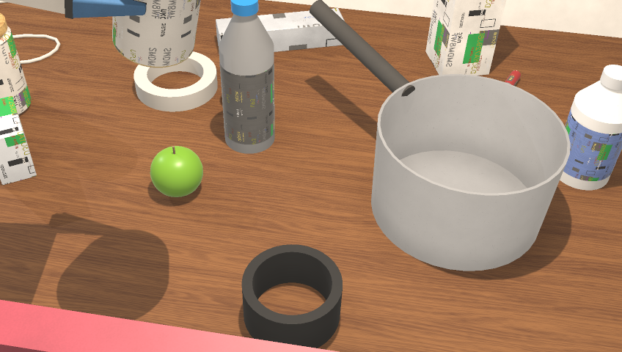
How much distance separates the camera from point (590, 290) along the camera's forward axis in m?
0.744

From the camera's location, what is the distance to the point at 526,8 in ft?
4.158

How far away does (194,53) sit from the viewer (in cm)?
100.4

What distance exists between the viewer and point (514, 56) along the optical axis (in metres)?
1.065

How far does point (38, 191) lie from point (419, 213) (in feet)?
1.438

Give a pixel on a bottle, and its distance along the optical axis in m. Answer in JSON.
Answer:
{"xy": [247, 81], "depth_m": 0.813}

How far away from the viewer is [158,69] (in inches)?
39.17

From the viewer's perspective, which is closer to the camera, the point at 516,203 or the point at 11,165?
the point at 516,203

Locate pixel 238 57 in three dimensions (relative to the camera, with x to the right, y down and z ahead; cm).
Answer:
(-8.1, -13.1, 79.4)

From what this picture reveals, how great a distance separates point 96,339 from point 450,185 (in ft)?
2.043

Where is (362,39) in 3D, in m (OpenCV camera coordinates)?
(0.061, -0.161, 0.846)

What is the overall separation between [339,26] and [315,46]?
20.9 cm

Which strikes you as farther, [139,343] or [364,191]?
[364,191]

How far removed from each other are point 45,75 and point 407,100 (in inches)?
20.20

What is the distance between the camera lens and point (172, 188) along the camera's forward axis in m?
0.797

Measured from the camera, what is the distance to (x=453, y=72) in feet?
3.321

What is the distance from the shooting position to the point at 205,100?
958 mm
